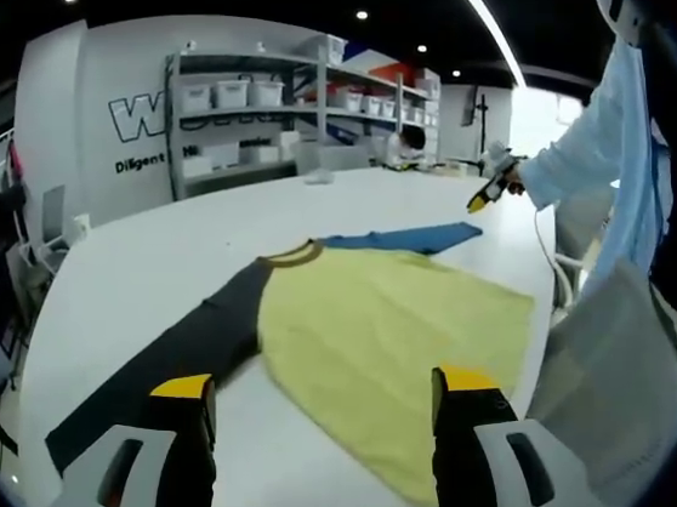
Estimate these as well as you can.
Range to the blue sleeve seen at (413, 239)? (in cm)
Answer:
Roughly 55.3 centimetres from the viewpoint.
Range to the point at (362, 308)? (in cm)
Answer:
Roughly 33.8 centimetres from the viewpoint.
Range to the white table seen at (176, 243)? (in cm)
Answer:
Roughly 52.2 centimetres from the viewpoint.
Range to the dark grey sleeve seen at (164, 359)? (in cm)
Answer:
Roughly 22.7 centimetres from the viewpoint.
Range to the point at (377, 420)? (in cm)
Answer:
Roughly 19.2 centimetres from the viewpoint.
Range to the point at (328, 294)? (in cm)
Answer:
Roughly 36.5 centimetres from the viewpoint.
